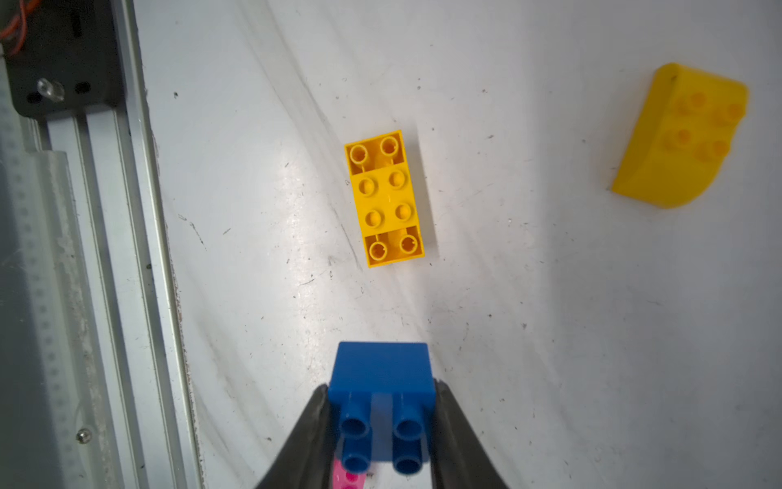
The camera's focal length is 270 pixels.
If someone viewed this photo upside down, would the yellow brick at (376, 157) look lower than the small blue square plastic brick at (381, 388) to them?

yes

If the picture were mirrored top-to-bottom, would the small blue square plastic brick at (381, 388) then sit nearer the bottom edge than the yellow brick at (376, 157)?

no

